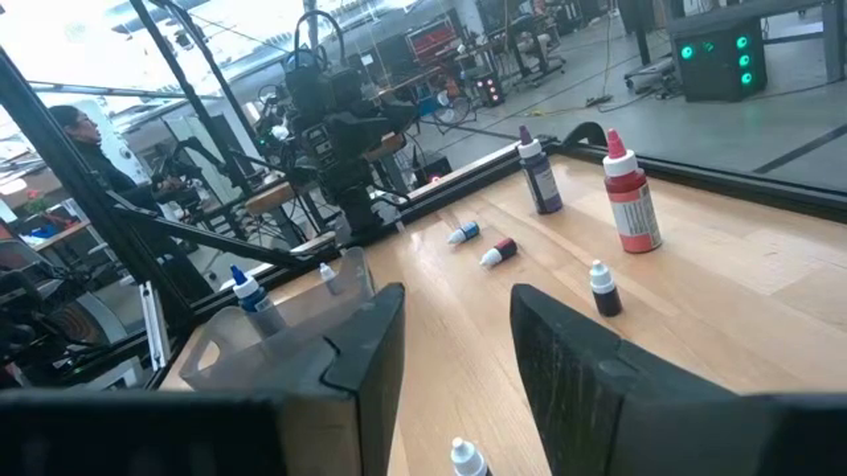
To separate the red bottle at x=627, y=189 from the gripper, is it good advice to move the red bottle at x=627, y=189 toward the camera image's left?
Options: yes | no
no
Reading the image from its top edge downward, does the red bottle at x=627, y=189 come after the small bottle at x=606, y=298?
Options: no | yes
no
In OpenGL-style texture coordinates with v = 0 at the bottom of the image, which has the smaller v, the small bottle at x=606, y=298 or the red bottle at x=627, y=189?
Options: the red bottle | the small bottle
the small bottle
